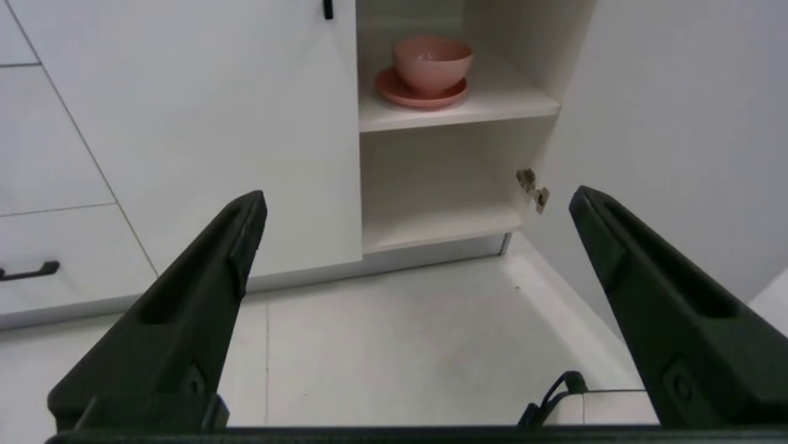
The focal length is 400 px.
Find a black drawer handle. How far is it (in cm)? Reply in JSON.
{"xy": [51, 265], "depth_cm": 66.4}
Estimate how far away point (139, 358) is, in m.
0.07
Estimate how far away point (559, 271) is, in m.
0.80
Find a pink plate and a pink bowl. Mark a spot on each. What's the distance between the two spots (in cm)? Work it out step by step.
Pink plate: at (398, 93), depth ≈ 69.4 cm
Pink bowl: at (420, 68), depth ≈ 66.5 cm
Offset in the image plane ≈ 4.8 cm
Depth offset = 69.4 − 66.5 = 2.9 cm
Distance = √(offset in the image plane² + depth offset²) = √(4.8² + 2.9²) = 5.6 cm
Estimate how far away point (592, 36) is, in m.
0.61
